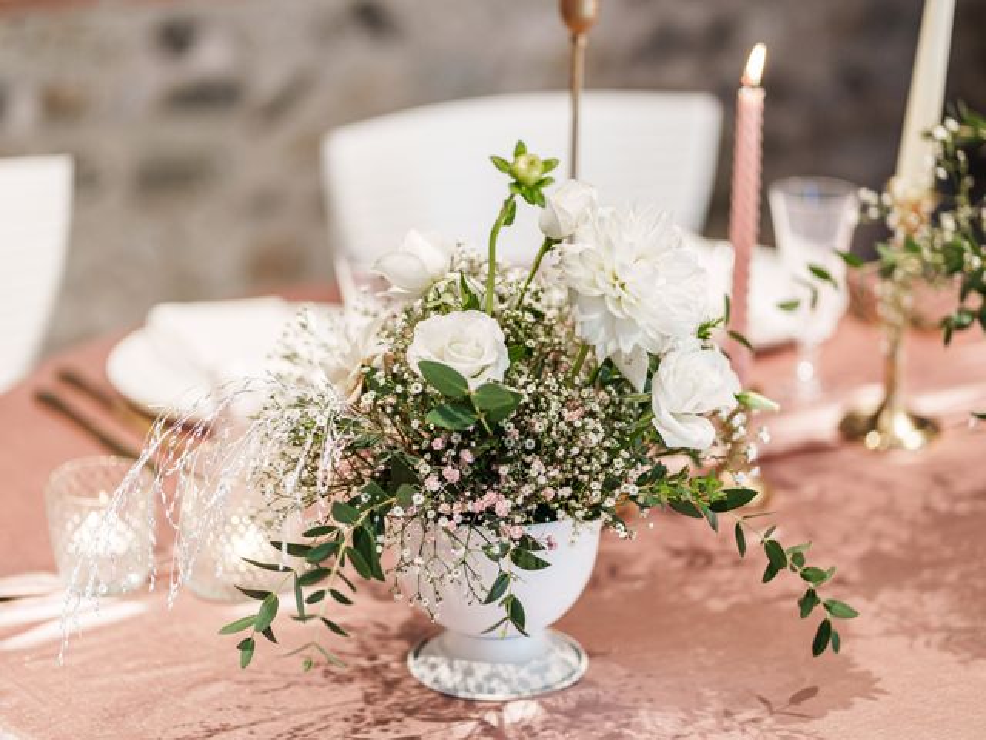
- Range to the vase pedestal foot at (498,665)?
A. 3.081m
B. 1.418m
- B
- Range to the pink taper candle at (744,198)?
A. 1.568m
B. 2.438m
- A
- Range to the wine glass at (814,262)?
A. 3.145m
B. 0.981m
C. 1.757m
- C
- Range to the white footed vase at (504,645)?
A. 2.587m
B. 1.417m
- B
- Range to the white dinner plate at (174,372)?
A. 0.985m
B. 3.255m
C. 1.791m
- C
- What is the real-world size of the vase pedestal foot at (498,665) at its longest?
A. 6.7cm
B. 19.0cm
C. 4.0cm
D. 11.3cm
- D
